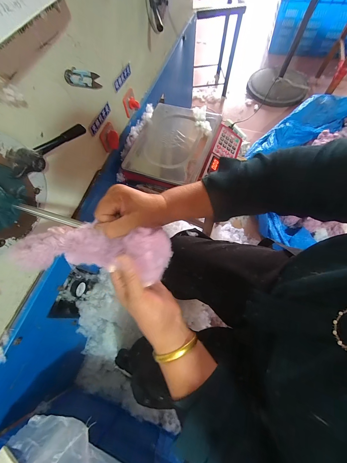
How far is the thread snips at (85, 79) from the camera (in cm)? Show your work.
Opposite edges: (64, 76), (102, 85)
Actual size ≈ 8.5 cm
Size in the image = √((102 − 64)² + (85 − 76)²) = 39 px
Focal length ≈ 200 px
Distance = focal length × actual size ÷ size in the image = 200 × 8.5 ÷ 39 = 43.6 cm
